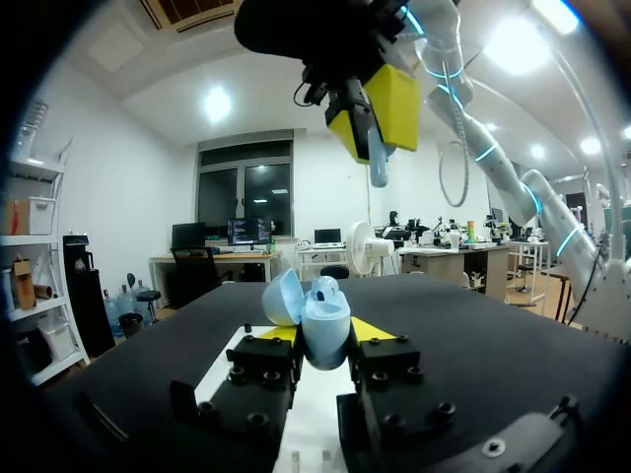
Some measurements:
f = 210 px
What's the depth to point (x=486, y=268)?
4.4 ft.

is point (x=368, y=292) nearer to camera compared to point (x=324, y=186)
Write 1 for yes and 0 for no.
1

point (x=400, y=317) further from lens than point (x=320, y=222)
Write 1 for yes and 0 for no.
0

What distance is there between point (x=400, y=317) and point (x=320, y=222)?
7.8 ft.

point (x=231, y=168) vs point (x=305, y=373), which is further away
Point (x=231, y=168).

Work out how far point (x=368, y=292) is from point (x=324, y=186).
7.6 ft.

